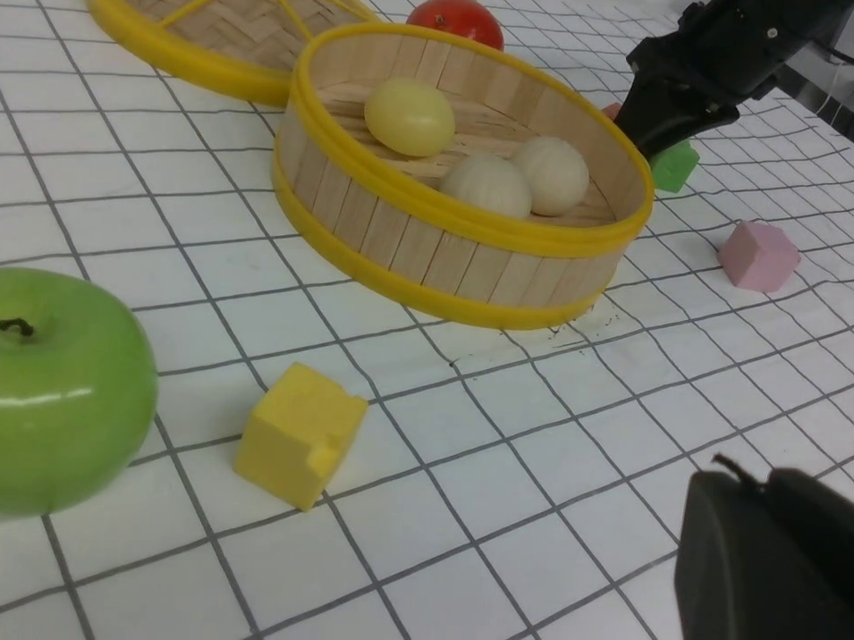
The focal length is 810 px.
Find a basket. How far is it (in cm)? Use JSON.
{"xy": [490, 270], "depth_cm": 40.5}
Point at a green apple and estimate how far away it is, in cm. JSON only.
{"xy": [17, 391], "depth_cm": 23.1}
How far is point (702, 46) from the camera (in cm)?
50.6
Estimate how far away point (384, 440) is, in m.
0.35
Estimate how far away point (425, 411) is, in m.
0.37
